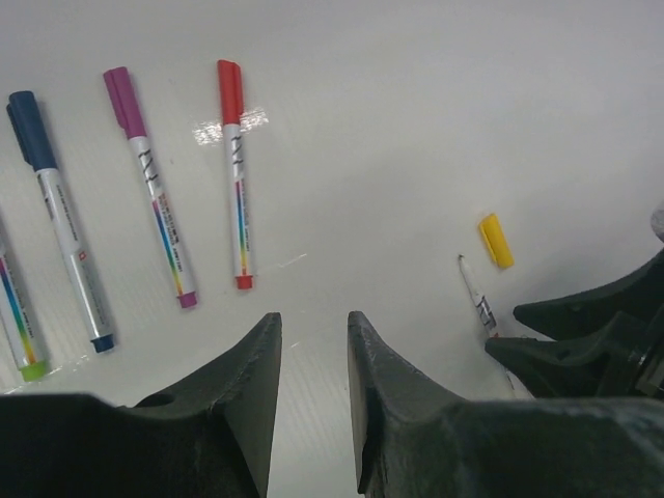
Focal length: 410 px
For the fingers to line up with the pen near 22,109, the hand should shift 15 cm to the left.
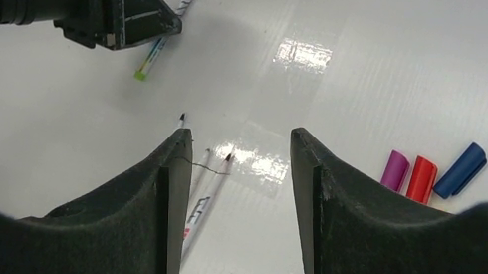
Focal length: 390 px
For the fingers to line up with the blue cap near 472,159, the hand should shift 15 cm to the right.
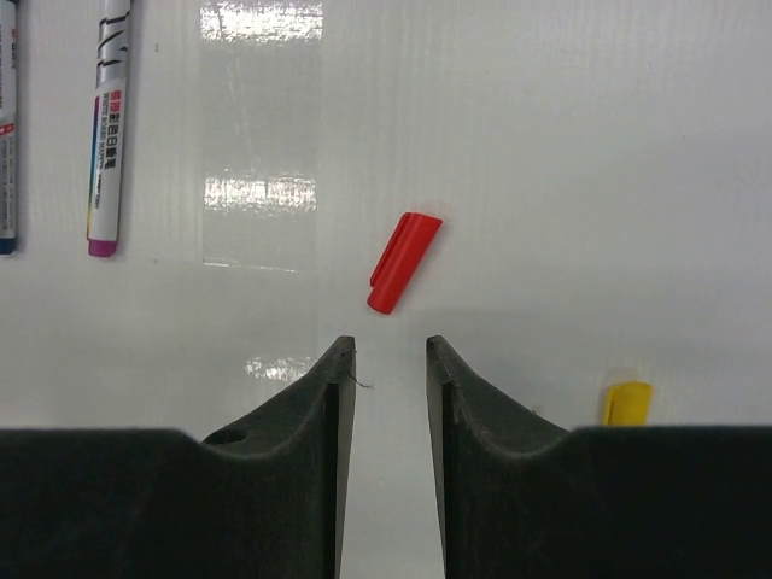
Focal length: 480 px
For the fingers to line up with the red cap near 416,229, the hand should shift 1 cm to the right.
